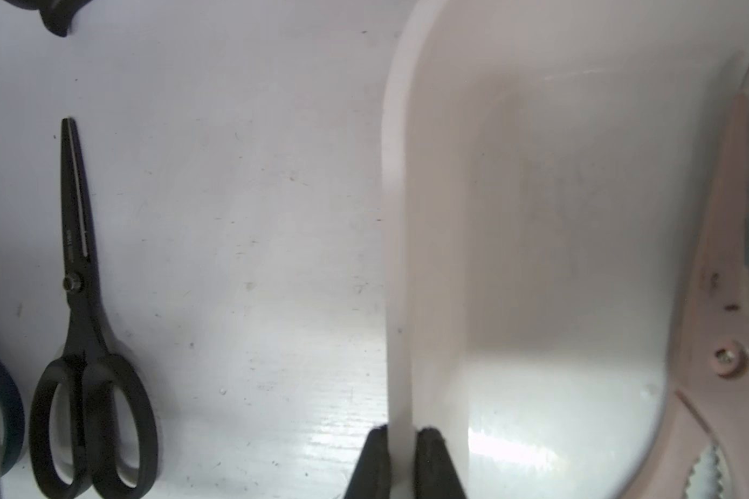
To get my fingers lined up with the black scissors at [87, 371], which way and how far do I move sideways, in cm? A rough figure will do.
left 14 centimetres
In the direction the gripper is pointing, how far off is the black scissors at [87, 371], in cm? A rough figure will do.
6 centimetres
